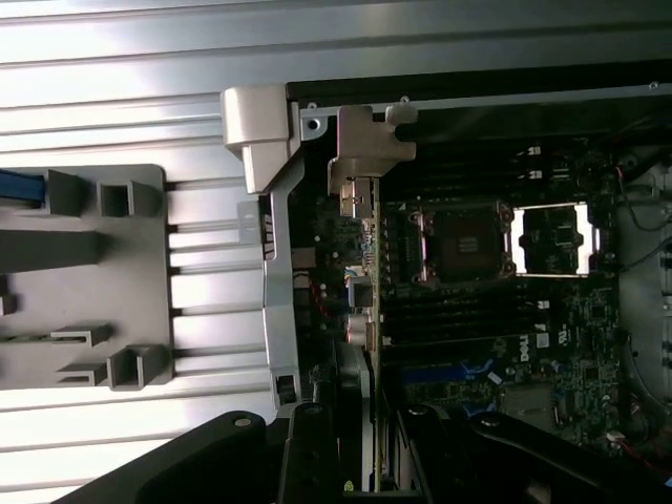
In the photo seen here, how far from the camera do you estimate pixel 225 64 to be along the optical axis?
37.8cm

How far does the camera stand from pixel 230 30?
0.376 m

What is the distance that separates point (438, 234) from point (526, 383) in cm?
16.4

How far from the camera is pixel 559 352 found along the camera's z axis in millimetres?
384

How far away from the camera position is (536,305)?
371mm

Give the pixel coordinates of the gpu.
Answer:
[360, 284]

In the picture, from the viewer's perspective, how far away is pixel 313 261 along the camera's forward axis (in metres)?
0.345

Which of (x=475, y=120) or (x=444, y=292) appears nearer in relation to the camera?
(x=475, y=120)

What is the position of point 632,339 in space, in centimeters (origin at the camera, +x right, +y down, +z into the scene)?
(29.3, 8.1, 40.1)

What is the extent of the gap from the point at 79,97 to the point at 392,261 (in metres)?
0.326

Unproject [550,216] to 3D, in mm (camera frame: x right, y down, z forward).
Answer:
(198, -37, 376)

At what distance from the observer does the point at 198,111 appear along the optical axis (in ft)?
1.249

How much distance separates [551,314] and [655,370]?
0.132m

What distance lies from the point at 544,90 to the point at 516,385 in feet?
0.892

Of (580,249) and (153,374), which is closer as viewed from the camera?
(580,249)

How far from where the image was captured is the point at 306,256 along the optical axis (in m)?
0.345

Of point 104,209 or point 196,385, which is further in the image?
point 196,385

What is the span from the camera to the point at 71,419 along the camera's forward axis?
0.397 m

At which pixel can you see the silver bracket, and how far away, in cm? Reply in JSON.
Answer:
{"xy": [368, 147], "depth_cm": 13.1}
